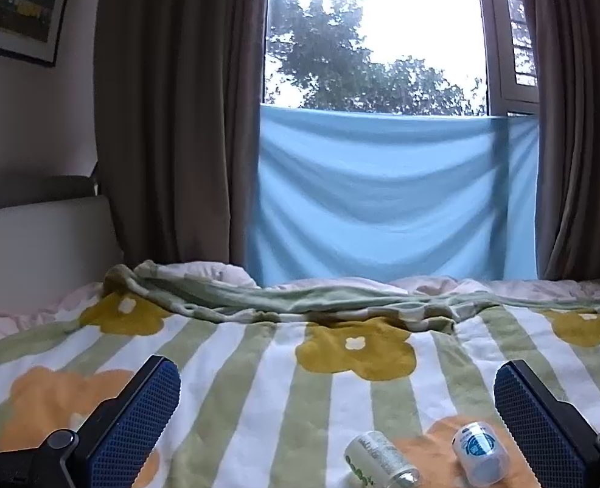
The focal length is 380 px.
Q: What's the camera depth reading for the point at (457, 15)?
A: 1.111 m
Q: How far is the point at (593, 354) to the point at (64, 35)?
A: 1.786 m
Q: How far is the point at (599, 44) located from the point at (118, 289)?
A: 1.699 m
